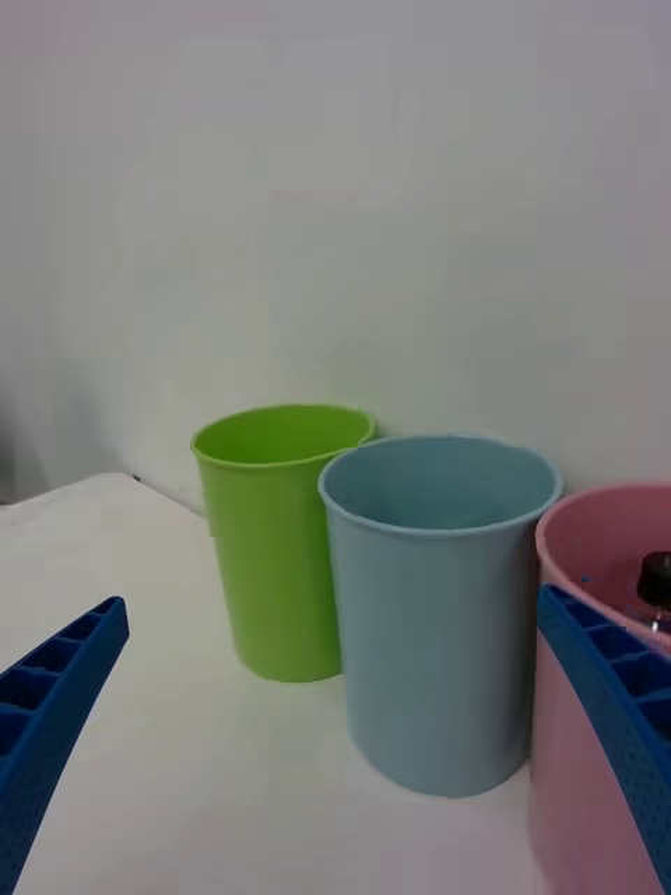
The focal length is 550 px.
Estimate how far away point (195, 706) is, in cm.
47.9
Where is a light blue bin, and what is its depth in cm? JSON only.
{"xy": [434, 569], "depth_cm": 31.3}
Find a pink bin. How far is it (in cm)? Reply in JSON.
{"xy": [580, 825], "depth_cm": 29.0}
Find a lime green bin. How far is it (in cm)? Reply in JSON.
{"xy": [266, 518], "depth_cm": 43.3}
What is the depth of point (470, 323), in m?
0.427
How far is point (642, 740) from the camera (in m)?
0.088
